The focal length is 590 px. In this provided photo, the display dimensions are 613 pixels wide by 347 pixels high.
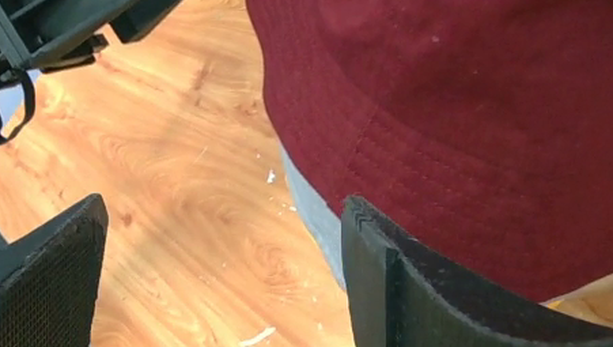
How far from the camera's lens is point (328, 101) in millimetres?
215

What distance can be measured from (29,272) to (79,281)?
1.16 inches

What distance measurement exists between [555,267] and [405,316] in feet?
0.428

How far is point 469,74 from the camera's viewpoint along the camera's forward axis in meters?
0.175

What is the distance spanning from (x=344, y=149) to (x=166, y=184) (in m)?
0.404

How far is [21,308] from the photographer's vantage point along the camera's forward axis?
89 millimetres

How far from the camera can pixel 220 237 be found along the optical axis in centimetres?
52.3

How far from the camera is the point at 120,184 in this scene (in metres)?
0.621

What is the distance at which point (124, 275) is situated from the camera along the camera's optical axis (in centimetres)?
56.4

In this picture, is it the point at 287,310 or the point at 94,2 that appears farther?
the point at 287,310

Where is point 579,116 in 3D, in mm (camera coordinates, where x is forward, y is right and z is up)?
(170, 76, 16)

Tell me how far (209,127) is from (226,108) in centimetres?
2.6

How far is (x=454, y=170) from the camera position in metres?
0.188

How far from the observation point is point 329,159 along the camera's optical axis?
218 mm

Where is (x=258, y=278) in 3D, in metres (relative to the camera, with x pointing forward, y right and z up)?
(0.487, -0.040, -0.086)

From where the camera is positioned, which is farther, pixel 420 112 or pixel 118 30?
pixel 118 30

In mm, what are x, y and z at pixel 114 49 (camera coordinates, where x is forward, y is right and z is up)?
(733, -250, 161)

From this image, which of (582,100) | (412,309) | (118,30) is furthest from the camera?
(118,30)

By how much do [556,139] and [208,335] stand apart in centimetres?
38.0

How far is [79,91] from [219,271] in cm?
37.1

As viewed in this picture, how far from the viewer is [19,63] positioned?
0.269m

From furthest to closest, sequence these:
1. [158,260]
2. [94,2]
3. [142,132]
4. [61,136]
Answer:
[61,136], [142,132], [158,260], [94,2]
